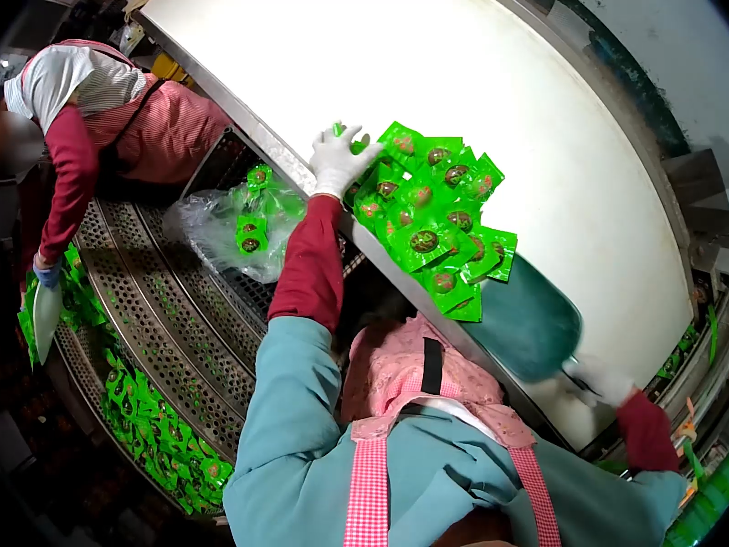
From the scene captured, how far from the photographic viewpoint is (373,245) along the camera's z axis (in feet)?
1.622

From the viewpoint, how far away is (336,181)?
17.06 inches

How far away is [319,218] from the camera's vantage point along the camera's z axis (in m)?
0.416

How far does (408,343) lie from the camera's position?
0.631 meters

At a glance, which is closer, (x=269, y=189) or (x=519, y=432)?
(x=519, y=432)

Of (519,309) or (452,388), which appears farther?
(519,309)

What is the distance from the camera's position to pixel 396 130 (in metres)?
0.476

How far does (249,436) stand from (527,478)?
255mm

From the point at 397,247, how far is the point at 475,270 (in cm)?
15.8

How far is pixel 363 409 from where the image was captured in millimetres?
426

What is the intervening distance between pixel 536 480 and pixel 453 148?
52.4 cm

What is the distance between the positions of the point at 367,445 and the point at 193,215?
680 millimetres

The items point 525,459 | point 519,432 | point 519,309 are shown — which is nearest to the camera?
point 525,459

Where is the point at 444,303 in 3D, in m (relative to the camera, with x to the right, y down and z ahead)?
(0.149, 0.057, 0.502)

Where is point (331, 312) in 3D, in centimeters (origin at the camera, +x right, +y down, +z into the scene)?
(-4.8, 5.6, 40.2)

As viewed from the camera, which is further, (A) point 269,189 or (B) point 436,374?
(A) point 269,189

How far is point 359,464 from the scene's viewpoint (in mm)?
200

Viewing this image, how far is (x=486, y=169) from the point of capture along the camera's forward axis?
45.8 centimetres

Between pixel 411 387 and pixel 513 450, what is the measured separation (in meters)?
0.222

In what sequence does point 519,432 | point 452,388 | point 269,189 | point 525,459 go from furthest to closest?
point 269,189
point 452,388
point 519,432
point 525,459

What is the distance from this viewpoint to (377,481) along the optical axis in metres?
0.181

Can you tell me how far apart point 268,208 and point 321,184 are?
374mm

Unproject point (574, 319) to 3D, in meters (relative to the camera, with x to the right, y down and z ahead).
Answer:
(0.367, 0.084, 0.384)
